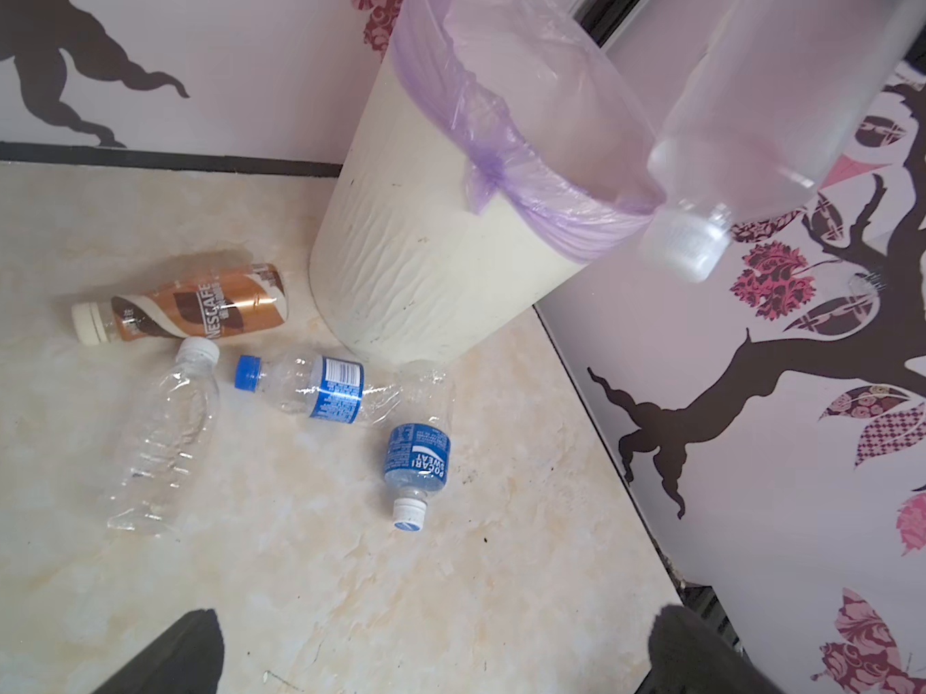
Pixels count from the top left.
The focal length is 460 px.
From the camera's view, which of left or right makes the statement 'the brown bottle near (232, 301) lies to the ___ of the blue-labelled bottle near (419, 451)' true?
Left
If this photo were flipped vertically, top to bottom, would the brown bottle near (232, 301) be on the left or right side of the blue-labelled bottle near (419, 451)?
Left
If each object's y is its pixel distance from the top edge of the image, which is nearer zero, the brown bottle near (232, 301) or the blue-labelled bottle near (419, 451)?
The brown bottle
